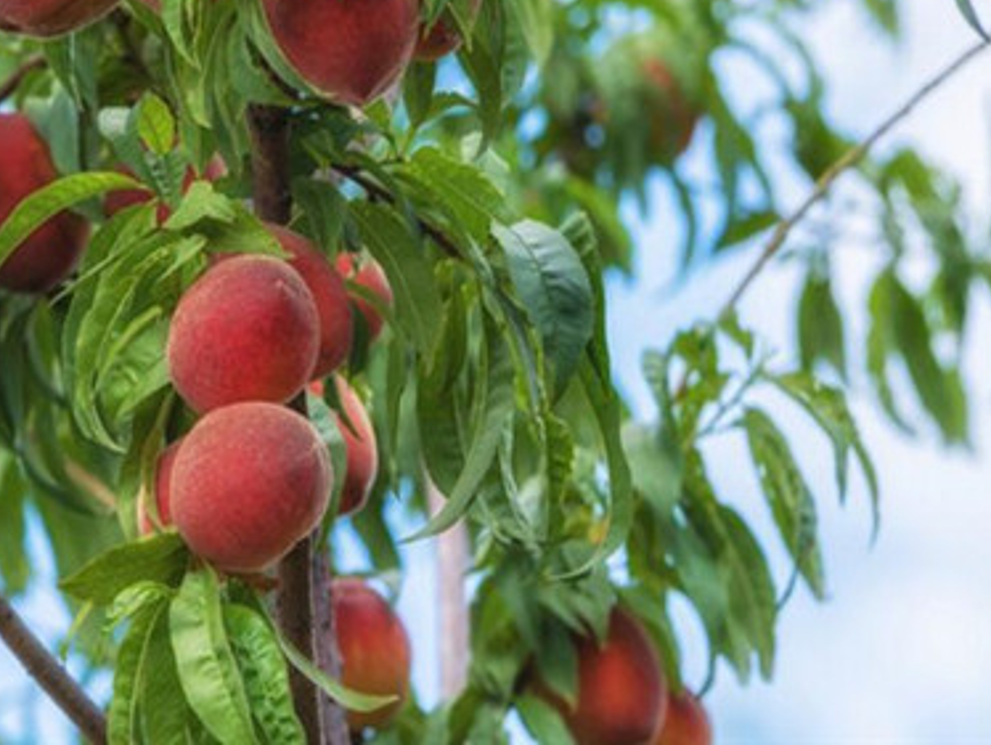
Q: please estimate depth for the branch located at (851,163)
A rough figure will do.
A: 2.7 meters
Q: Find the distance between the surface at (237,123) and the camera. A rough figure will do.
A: 2.0 meters
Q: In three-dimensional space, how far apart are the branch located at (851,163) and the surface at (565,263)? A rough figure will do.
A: 0.7 meters
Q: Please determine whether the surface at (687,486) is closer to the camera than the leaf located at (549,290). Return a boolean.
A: false
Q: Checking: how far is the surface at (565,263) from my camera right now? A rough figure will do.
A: 2.0 meters
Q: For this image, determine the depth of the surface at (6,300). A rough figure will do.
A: 2.4 meters
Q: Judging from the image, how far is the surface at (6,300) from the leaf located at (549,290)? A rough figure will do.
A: 0.5 meters
